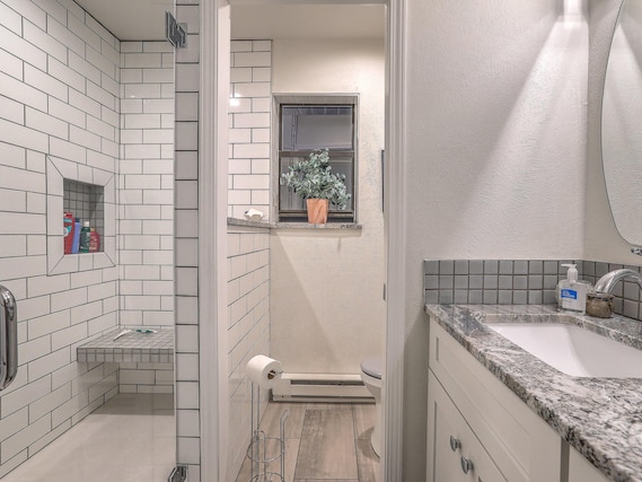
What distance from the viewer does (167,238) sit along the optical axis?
147 centimetres

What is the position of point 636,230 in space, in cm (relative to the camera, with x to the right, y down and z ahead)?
(98, -3, 118)

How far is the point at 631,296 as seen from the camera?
3.92 ft

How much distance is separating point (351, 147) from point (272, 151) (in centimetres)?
60

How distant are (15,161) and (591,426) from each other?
1326mm

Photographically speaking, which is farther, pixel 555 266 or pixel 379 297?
pixel 379 297

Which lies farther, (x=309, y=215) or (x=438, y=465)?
(x=309, y=215)

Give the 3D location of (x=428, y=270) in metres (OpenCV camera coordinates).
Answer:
(0.41, 0.11, 1.46)

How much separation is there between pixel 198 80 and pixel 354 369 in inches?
84.9

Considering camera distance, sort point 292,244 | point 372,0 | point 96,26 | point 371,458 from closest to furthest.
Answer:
point 96,26 → point 372,0 → point 371,458 → point 292,244

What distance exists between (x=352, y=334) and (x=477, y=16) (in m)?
2.09

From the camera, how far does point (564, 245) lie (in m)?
1.45

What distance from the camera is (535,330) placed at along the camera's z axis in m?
1.22

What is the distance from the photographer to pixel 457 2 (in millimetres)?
1454

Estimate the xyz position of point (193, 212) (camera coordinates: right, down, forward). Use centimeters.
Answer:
(-48, -11, 148)

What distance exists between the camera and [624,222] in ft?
4.03

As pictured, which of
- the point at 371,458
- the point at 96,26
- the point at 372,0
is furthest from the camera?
the point at 371,458

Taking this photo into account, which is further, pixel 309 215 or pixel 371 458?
pixel 309 215

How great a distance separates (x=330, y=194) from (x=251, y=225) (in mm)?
858

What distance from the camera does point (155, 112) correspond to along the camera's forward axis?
144 cm

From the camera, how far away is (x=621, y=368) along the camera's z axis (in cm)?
96

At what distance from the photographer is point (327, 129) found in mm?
3004

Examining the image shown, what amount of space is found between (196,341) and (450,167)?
1165 millimetres
